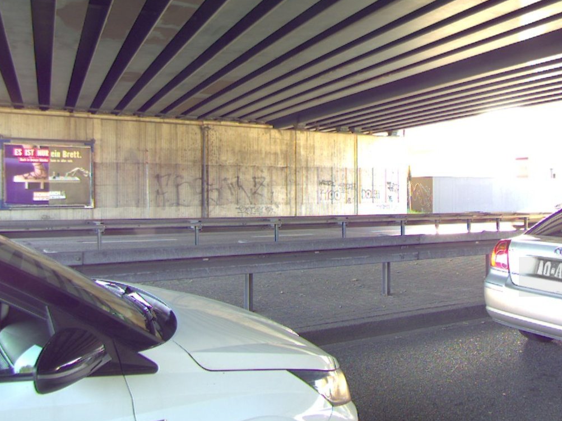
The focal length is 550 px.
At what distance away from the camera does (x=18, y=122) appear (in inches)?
903

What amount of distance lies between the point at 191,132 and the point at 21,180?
813 cm

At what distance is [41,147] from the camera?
922 inches

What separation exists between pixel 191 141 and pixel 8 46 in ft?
42.6

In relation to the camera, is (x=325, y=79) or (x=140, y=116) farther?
(x=140, y=116)

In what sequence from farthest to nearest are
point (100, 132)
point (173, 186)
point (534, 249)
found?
point (173, 186)
point (100, 132)
point (534, 249)

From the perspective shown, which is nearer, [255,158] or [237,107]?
[237,107]

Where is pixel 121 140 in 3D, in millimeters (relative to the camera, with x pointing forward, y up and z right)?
(25259, 3104, -7369)

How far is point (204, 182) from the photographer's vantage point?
90.4 ft

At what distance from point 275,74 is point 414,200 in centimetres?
2107

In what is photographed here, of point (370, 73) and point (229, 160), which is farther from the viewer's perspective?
point (229, 160)

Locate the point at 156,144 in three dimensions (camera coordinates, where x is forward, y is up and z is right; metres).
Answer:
(26.19, 3.04, -5.96)

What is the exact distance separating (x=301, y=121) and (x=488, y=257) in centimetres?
2645

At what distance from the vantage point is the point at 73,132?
79.2 ft

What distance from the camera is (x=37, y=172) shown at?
23358 mm

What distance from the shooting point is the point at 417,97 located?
24.2 m

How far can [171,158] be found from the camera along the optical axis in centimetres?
2653

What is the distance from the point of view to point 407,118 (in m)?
31.6

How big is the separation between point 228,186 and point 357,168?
335 inches

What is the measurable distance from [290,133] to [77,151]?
1139 cm

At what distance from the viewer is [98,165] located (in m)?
24.8

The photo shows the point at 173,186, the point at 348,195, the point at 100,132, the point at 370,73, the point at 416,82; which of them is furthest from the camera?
the point at 348,195

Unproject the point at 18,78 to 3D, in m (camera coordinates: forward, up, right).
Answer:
(18.99, 4.45, -9.23)
